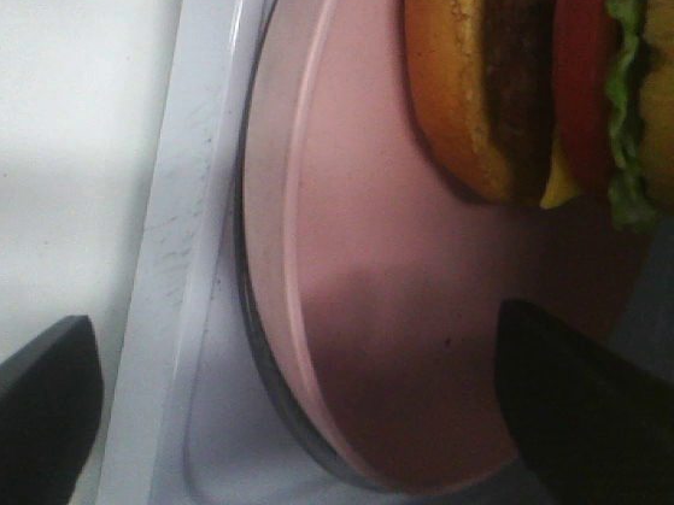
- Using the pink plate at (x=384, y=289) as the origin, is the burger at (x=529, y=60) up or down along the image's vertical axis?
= up
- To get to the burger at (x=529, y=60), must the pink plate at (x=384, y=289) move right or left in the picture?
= right
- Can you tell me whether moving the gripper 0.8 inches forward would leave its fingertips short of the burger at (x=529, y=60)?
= Yes.
